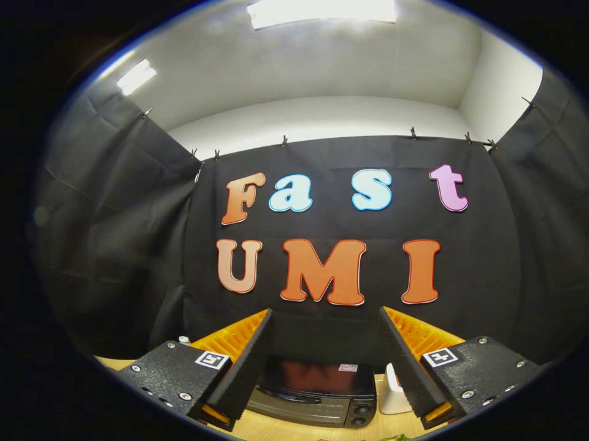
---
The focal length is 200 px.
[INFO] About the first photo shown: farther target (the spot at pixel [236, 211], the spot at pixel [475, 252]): the spot at pixel [236, 211]
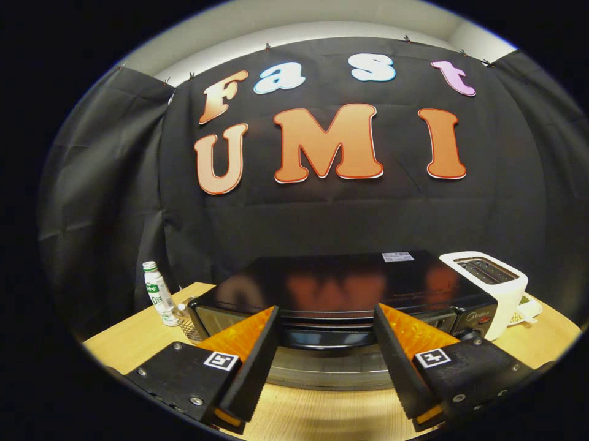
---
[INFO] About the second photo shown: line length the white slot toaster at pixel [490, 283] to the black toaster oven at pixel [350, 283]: 21.0 centimetres
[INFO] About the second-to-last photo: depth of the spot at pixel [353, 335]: 61.1 centimetres
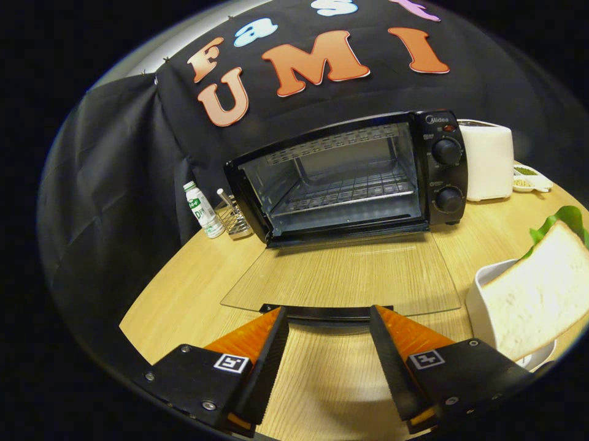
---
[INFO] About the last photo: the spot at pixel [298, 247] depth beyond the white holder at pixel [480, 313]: 24.0 centimetres
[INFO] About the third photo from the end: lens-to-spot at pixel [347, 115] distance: 184.5 centimetres
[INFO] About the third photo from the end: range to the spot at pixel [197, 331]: 83.9 centimetres
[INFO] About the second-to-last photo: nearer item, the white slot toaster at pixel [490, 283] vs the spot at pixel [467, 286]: the spot at pixel [467, 286]
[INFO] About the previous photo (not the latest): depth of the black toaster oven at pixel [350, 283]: 20.4 centimetres
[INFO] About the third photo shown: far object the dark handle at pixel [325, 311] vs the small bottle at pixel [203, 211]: the small bottle
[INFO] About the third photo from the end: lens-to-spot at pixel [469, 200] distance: 65.5 centimetres
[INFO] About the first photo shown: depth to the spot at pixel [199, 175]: 127.7 centimetres
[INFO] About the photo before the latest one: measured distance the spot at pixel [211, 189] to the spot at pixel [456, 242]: 89.1 centimetres
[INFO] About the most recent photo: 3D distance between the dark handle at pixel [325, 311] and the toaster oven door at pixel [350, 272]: 8.8 centimetres
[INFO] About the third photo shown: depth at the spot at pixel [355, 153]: 41.6 centimetres
